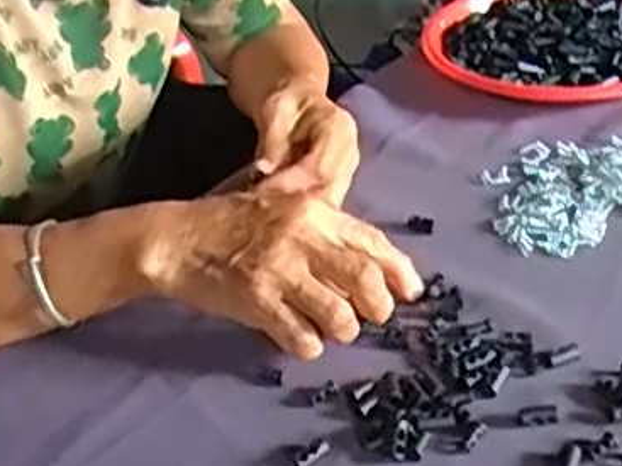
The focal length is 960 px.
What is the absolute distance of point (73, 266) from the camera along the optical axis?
1.761 ft

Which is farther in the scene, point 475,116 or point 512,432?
point 475,116

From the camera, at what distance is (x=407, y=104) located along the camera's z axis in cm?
74.6

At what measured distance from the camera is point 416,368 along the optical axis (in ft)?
1.654

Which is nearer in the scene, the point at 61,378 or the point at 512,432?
the point at 512,432

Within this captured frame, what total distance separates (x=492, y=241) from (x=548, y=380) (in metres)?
0.130

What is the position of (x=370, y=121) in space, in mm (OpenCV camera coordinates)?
(45, -84, 723)

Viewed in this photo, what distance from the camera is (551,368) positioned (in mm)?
493

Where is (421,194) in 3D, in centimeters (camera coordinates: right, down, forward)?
(7.4, -2.6, 64.2)

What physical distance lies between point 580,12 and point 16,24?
458mm

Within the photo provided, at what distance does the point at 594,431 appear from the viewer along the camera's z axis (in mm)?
458

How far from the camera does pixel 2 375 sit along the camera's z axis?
54.8cm

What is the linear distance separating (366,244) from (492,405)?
109mm

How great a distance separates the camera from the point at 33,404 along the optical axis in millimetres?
524

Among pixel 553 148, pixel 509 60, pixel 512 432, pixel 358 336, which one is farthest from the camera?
pixel 509 60

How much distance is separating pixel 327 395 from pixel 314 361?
23 mm

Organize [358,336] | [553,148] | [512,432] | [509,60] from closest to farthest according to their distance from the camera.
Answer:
[512,432]
[358,336]
[553,148]
[509,60]

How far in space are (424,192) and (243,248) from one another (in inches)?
7.20

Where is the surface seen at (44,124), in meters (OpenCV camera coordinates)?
(-0.200, -0.082, 0.723)

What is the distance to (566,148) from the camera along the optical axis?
66.5 cm

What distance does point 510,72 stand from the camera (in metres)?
0.738

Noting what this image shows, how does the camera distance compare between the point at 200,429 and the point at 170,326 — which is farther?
the point at 170,326

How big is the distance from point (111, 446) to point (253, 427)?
0.073m
